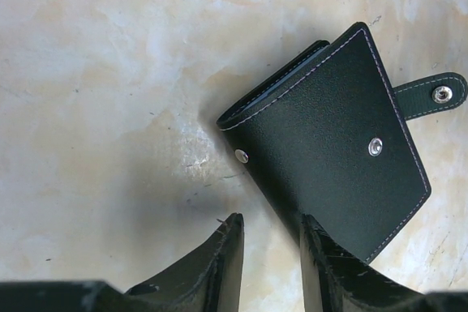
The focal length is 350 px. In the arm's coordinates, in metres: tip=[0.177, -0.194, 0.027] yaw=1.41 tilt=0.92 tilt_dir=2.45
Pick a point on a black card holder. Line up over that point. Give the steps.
Black card holder: at (316, 132)
Spot straight below the gripper: (250, 214)
Offset right in the picture ≈ 0.017 m
Offset up in the picture ≈ 0.038 m
Picture right, in the arm's axes = (cos(yaw), sin(yaw)) = (cos(1.41), sin(1.41)) = (0.160, 0.987)
Picture up, in the arm's axes = (-sin(yaw), cos(yaw)) = (-0.987, 0.160)
Move = offset right × picture right + offset up × picture up = 0.017 × (0.160, 0.987) + 0.038 × (-0.987, 0.160) = (-0.035, 0.023) m
New position = tip + move = (0.177, -0.194) + (-0.035, 0.023) = (0.142, -0.171) m
Length of the move = √((-0.035)² + 0.023²) = 0.042 m
Lined up to begin with (within 0.02 m)? 0.042 ≥ 0.02, so no
